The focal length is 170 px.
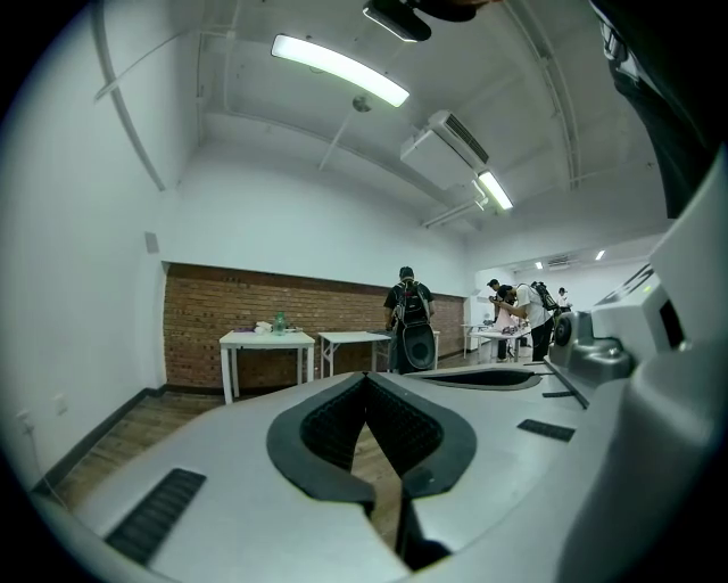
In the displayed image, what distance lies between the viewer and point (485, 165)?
1.550m

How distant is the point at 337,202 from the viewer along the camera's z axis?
2.217 m

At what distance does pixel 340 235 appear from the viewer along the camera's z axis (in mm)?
2208

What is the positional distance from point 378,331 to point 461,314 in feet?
8.739

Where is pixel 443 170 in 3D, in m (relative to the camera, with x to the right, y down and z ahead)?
(0.986, -1.461, 1.752)

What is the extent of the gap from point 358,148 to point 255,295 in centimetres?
227.1

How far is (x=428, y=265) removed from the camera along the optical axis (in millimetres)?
3093

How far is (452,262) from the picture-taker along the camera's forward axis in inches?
140.71

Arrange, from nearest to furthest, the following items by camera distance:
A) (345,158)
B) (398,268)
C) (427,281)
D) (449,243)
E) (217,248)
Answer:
(217,248), (345,158), (398,268), (427,281), (449,243)

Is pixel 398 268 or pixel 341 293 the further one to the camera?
pixel 398 268

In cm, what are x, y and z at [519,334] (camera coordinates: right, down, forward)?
(176.9, 51.0, 151.4)

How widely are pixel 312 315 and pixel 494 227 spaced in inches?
168.34

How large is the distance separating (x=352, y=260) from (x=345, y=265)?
0.135 m

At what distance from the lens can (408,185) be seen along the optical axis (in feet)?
8.272

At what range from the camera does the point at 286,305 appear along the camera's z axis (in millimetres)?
1899

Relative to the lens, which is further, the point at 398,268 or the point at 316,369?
the point at 398,268

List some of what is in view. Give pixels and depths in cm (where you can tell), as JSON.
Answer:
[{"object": "red brick wall", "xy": [223, 328], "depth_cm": 151.3}, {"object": "black backpack", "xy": [408, 319]}, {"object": "small greenish bottle", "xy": [278, 323], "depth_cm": 154.6}]

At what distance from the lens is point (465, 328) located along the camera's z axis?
367.9 cm
